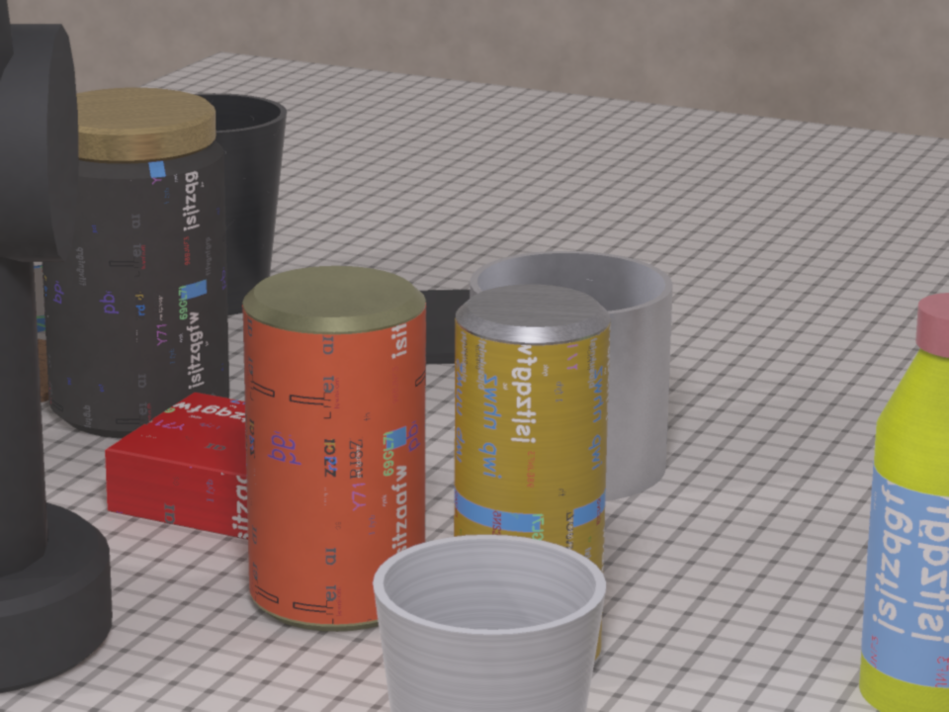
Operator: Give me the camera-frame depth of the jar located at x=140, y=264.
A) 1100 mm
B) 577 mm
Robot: A
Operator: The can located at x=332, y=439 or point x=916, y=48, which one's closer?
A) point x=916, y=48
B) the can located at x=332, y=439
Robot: B
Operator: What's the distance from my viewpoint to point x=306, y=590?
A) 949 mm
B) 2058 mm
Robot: A
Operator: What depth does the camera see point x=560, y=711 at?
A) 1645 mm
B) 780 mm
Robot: B
